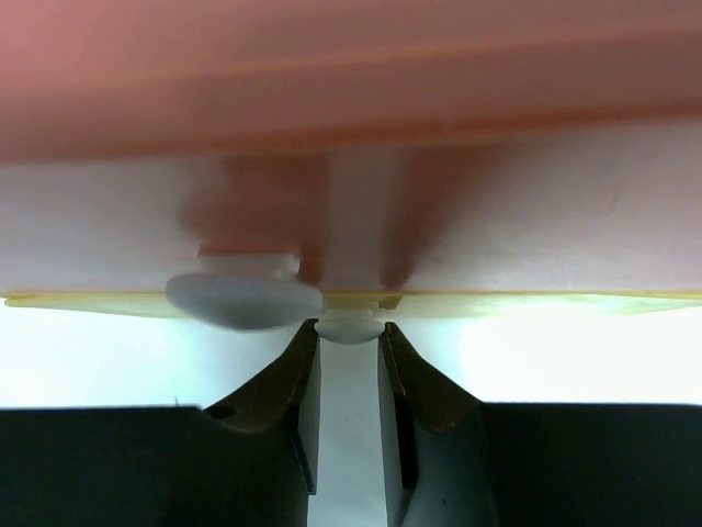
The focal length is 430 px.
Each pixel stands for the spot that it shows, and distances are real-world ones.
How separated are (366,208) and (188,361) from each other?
13.7cm

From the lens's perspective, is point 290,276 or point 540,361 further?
point 540,361

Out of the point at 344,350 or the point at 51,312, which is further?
the point at 51,312

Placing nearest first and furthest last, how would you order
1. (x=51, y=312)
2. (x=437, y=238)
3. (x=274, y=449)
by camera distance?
(x=274, y=449)
(x=437, y=238)
(x=51, y=312)

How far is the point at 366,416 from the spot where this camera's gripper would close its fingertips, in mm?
38

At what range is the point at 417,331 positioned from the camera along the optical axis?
16.7 centimetres

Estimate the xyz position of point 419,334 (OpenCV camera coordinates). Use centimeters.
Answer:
(2.3, 2.5, 16.6)

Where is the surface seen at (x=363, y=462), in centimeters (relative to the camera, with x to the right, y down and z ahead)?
(0.2, 7.2, 16.1)

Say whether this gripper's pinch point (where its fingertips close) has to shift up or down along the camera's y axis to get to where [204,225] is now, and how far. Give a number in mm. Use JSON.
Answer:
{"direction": "up", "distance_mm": 30}

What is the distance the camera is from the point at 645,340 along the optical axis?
154 mm

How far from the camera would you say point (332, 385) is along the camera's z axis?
168 millimetres

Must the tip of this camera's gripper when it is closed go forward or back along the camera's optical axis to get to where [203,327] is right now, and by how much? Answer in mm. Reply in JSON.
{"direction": "forward", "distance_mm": 33}

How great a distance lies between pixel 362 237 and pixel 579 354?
4.43 inches

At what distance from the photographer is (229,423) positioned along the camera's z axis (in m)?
0.068

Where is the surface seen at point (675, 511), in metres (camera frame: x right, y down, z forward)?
(0.022, 0.017, 0.029)

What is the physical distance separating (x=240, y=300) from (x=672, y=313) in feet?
0.492

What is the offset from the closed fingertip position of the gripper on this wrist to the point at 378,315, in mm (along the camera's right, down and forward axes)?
(10, -5, 2)

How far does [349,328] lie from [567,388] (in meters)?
0.083

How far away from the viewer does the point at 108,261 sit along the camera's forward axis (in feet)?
0.345

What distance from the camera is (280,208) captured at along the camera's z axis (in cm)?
7.5

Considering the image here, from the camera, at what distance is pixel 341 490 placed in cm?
16.0

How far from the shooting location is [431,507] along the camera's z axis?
0.066m

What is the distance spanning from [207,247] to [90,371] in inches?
5.23

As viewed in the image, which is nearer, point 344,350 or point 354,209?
point 354,209

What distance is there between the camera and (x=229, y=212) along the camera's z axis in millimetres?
77

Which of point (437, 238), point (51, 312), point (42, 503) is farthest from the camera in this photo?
point (51, 312)

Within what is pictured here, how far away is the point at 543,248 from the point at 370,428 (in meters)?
0.104
